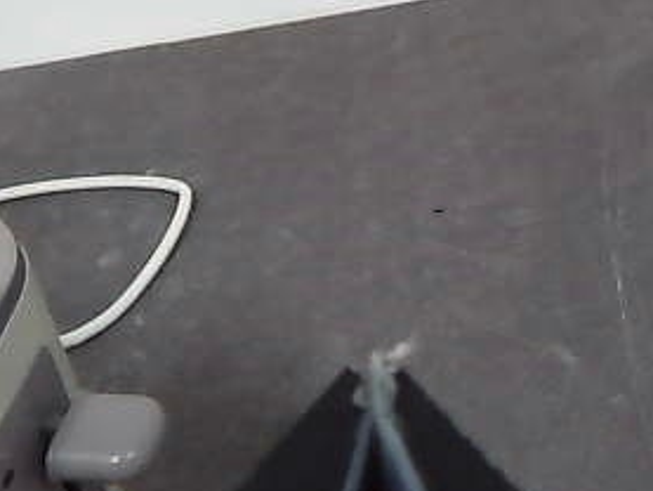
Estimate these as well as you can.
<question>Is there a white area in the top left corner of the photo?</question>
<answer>Yes, the top left corner is white.</answer>
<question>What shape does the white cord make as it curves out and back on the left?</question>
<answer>Loop</answer>
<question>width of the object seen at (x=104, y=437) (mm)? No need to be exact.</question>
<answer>Approximately 31 mm</answer>
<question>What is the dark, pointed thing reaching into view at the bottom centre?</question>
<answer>the gripper's fingers</answer>
